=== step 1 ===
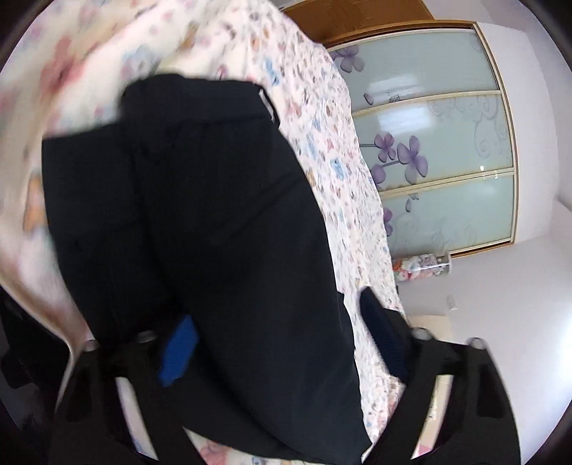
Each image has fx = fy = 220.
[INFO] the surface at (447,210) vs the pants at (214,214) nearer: the pants at (214,214)
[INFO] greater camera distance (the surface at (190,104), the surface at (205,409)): the surface at (190,104)
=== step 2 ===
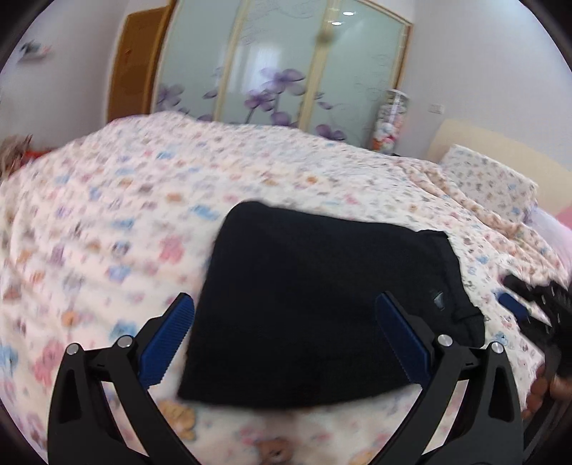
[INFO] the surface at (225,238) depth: 9.2in
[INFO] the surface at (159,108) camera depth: 66.7in
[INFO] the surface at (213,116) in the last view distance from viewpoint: 72.3in
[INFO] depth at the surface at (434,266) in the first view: 74.8in
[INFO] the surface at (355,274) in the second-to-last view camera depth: 20.9in
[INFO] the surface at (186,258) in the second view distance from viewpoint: 8.6in
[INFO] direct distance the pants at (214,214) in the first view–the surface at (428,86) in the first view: 90.5in
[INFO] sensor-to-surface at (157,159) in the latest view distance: 17.9in
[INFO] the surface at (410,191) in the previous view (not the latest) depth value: 76.3in
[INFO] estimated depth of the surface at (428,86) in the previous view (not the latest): 54.1in
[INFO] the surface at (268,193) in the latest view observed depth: 16.5in
